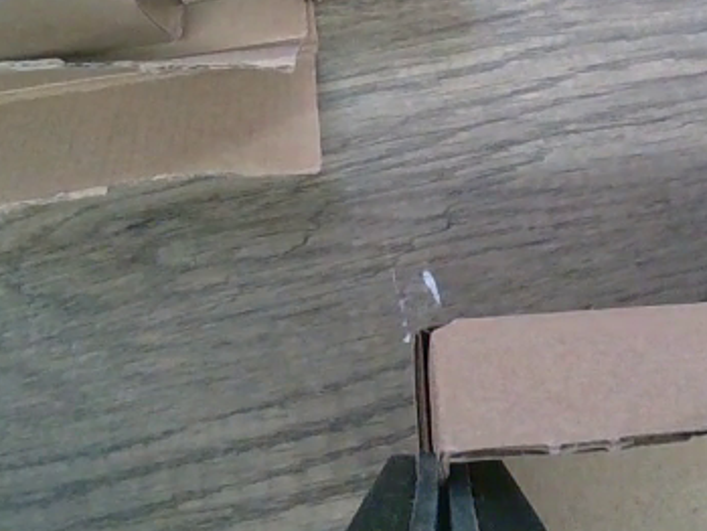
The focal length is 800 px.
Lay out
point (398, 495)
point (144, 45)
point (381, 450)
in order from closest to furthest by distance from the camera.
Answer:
point (398, 495)
point (381, 450)
point (144, 45)

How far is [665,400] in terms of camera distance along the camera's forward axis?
0.086 m

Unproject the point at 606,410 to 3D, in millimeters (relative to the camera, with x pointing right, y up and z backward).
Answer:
(28, -16, -86)

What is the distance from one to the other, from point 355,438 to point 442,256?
0.061 meters

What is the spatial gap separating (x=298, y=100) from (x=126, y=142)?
0.172 feet

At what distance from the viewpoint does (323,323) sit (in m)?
0.244

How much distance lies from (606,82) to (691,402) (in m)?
0.197

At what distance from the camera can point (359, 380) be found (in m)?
0.238

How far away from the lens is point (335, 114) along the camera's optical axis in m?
0.265

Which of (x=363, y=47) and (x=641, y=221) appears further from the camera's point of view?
(x=363, y=47)

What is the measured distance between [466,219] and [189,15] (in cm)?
11.9

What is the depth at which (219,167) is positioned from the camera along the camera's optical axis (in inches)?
9.12

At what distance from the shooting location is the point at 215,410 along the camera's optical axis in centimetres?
24.0

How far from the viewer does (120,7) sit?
0.217 meters

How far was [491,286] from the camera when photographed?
0.243 metres

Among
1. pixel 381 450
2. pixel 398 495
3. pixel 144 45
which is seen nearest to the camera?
pixel 398 495

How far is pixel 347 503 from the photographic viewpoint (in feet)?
0.748

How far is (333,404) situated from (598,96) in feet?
0.436

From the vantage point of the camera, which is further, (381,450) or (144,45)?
(144,45)

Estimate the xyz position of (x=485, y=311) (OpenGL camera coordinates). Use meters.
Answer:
(0.040, -0.014, -0.240)

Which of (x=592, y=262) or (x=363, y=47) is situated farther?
(x=363, y=47)

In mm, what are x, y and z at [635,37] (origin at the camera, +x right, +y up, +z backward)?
(98, 79, -264)
